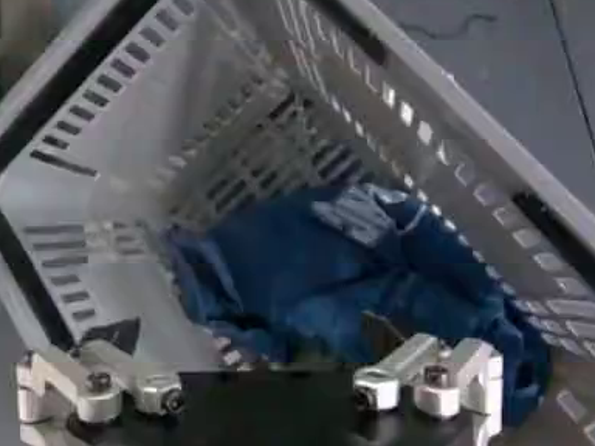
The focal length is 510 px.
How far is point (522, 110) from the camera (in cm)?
58.8
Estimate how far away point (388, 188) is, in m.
0.627
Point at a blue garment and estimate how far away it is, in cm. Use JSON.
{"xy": [329, 253], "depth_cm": 61.2}
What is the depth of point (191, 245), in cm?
68.0
